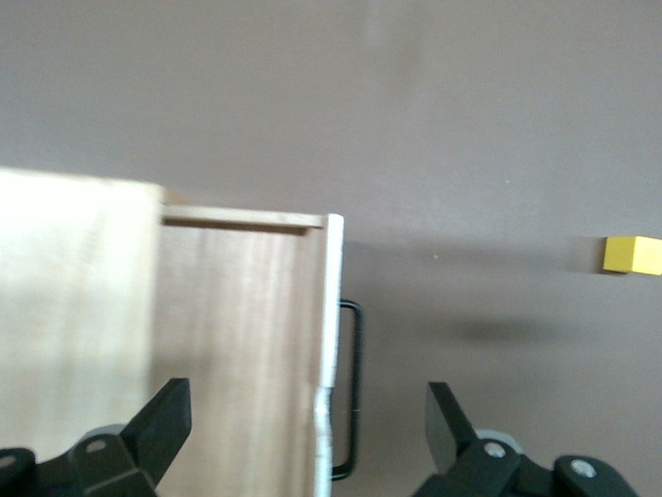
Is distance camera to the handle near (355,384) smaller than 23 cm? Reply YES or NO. NO
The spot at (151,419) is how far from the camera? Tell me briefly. Around 12.3 cm.
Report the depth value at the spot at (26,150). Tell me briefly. Close to 44.6 cm.
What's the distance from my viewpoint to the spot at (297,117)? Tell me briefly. That's 50.4 cm.
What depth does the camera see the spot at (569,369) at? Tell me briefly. Its depth is about 58.2 cm.
